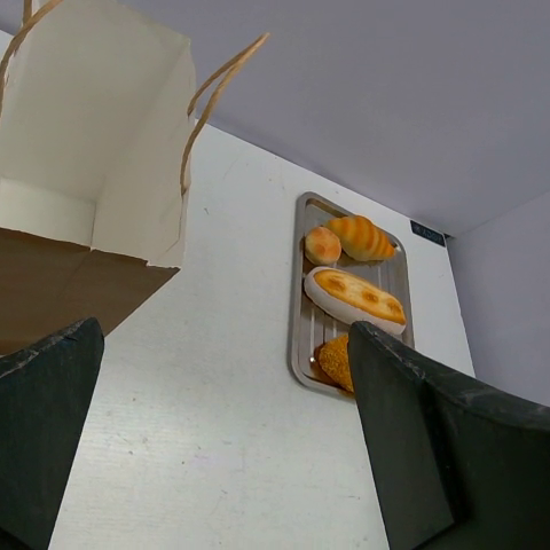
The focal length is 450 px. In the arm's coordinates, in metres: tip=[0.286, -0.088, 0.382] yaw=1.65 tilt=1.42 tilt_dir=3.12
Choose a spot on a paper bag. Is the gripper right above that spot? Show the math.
Paper bag: at (85, 178)
Going straight down, the gripper lands at: (22, 456)
Offset right in the image: about -0.007 m, after correcting for the viewing angle (in raw pixels, the point is right of the landing spot)
Offset up in the image: about 0.293 m
Image right, in the arm's axes = (cos(yaw), sin(yaw)) = (cos(1.65), sin(1.65)) = (-0.079, 0.997)
Image up, in the arm's axes = (-sin(yaw), cos(yaw)) = (-0.997, -0.079)
Move = offset right * image right + offset up * image up = -0.007 * (-0.079, 0.997) + 0.293 * (-0.997, -0.079) = (-0.292, -0.030) m
Goal = tip + move = (0.286, -0.088) + (-0.292, -0.030) = (-0.006, -0.118) m
Length of the move = sqrt((-0.292)^2 + (-0.030)^2) = 0.294 m
Lined up (within 0.02 m)? 0.294 >= 0.02, so no
